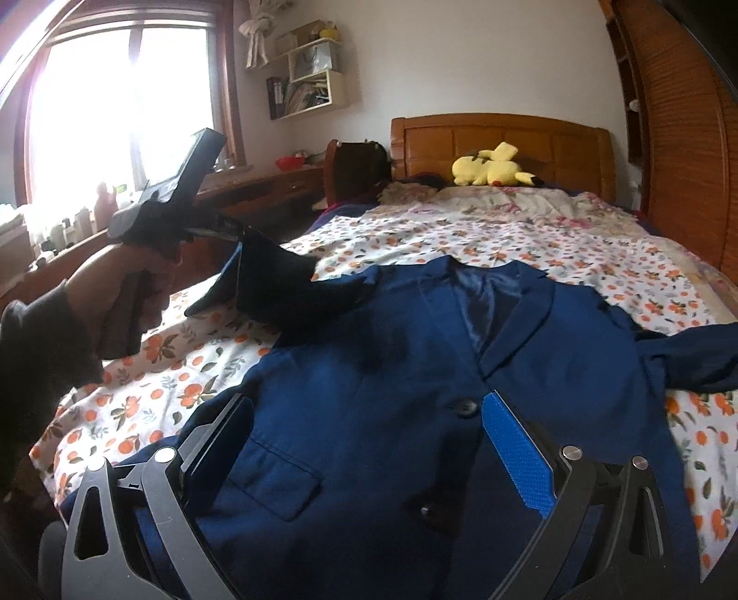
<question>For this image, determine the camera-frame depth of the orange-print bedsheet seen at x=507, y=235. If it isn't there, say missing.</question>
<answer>71.3 centimeters</answer>
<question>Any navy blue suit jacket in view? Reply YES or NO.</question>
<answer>YES</answer>
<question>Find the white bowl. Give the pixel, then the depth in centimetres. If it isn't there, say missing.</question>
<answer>missing</answer>
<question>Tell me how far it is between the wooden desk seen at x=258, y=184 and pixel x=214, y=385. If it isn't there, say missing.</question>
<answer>135.9 centimeters</answer>
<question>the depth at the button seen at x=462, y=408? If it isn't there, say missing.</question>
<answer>23.0 centimeters</answer>
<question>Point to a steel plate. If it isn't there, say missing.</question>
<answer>missing</answer>
